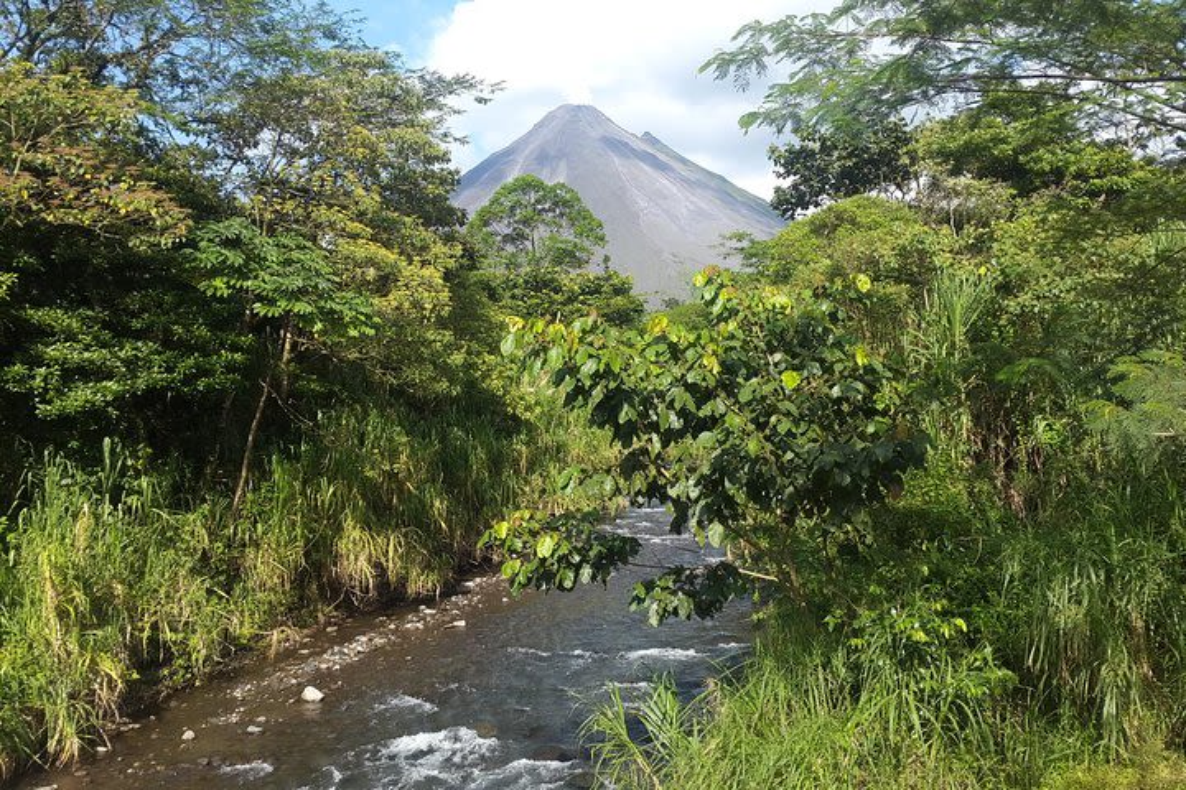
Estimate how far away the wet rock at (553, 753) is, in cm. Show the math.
Endpoints: (531, 752), (577, 755)
Physical span ≈ 30.3 cm
Span in pixels = √((577 − 531)² + (755 − 752)²) = 46 px
Focal length ≈ 730 px
Distance from the camera = focal length × physical span ÷ span in pixels = 730 × 30.3 ÷ 46 = 480.8 cm
